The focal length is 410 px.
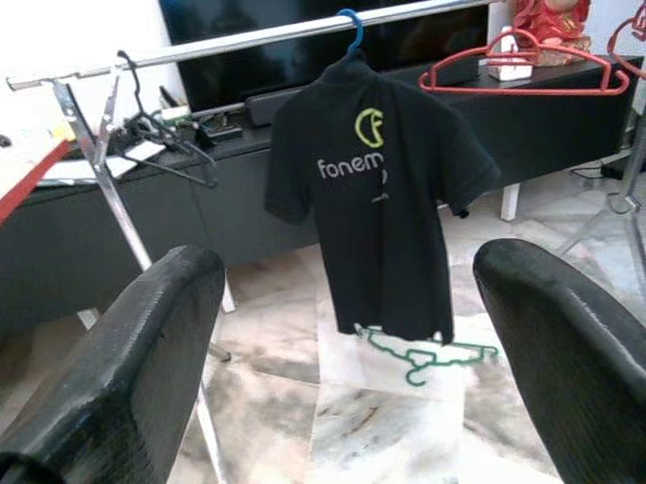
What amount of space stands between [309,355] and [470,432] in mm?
451

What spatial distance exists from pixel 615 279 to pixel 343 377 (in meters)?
0.903

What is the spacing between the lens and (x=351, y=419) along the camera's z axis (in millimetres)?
951

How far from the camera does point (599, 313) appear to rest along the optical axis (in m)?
0.066

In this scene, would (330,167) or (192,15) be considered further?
(192,15)

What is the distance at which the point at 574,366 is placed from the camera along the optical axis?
6.7 centimetres

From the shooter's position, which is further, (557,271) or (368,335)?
(368,335)

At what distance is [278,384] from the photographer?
1.061 m

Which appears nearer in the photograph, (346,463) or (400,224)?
(400,224)

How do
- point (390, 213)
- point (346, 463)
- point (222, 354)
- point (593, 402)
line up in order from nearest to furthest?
point (593, 402)
point (390, 213)
point (346, 463)
point (222, 354)

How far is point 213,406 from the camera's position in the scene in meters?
1.026

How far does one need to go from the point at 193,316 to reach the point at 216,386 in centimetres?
109.4

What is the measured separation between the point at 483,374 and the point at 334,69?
31.47 inches

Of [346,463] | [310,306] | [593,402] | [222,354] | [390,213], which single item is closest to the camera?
[593,402]

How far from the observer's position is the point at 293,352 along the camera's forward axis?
1.154 metres

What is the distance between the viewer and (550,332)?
0.238ft

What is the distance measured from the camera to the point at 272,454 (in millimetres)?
901

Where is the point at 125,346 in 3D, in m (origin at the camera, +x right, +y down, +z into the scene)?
(-0.031, 0.016, 0.062)

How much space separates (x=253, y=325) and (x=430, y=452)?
63.2 cm

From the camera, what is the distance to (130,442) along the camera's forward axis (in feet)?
0.201

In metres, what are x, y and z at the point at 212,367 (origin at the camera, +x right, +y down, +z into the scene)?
(-0.324, 0.352, 1.140)

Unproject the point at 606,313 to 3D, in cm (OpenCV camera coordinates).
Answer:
(4.5, 1.2, 6.6)

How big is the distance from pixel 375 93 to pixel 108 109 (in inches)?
16.51
